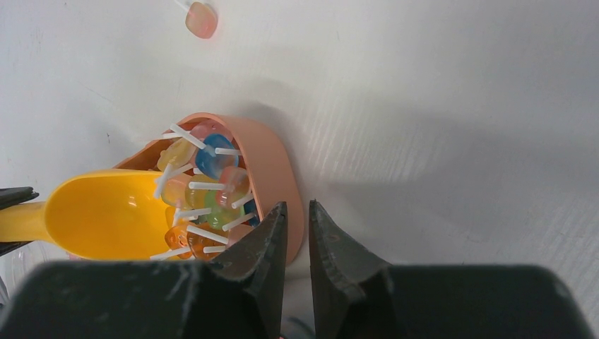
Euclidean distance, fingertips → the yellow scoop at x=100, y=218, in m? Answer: The straight-line distance between the gripper tips and the yellow scoop at x=100, y=218 is 0.138 m.
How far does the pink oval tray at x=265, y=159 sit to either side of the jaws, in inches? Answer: To line the gripper up with the pink oval tray at x=265, y=159, it needs to move 0.6 in to the left.
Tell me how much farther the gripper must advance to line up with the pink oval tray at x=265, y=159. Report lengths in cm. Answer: Moving straight along its axis, the tool tip reaches the level of the pink oval tray at x=265, y=159 after 2.4 cm.
